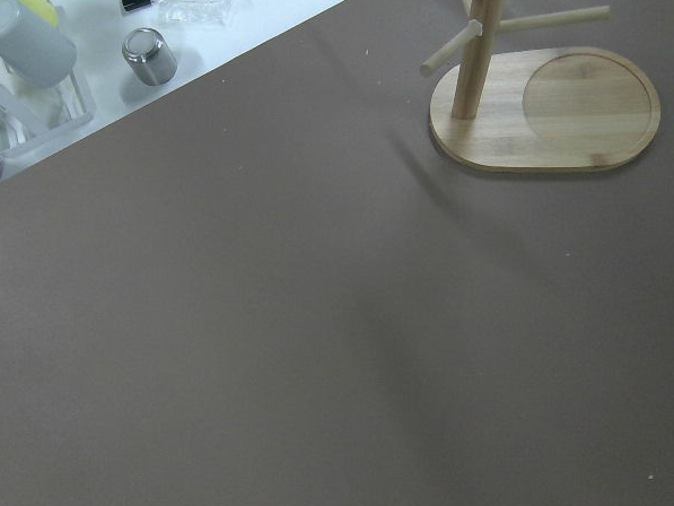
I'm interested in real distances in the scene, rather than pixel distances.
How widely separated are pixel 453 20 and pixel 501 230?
9.82 inches

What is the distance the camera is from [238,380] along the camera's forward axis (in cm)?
47.0

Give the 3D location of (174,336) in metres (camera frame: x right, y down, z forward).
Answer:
(-0.152, 0.078, 0.490)

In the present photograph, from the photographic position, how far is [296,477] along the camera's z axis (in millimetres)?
439

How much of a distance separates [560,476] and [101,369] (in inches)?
16.10

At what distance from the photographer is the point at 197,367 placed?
0.478 metres

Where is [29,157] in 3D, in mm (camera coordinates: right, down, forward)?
(-408, -127, 691)

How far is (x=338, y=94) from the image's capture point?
0.559 m

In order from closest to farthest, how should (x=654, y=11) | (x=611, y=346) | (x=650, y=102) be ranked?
(x=611, y=346)
(x=650, y=102)
(x=654, y=11)

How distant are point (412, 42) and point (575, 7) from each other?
178 mm

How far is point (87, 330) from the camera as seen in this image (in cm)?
50.0

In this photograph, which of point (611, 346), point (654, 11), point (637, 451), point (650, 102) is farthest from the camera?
point (654, 11)

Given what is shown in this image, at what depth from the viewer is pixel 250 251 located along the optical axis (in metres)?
0.510

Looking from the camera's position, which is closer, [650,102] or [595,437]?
[595,437]

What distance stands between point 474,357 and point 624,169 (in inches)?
9.14

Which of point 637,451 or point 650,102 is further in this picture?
point 650,102

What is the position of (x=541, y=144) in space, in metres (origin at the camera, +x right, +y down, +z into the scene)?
(0.197, -0.105, 0.509)

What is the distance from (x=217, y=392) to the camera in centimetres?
46.9

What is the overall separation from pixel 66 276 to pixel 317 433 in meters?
0.295

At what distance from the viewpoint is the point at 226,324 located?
0.489 meters

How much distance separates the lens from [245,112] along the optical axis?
0.564 meters

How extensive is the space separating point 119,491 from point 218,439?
95mm

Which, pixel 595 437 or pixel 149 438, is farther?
pixel 149 438
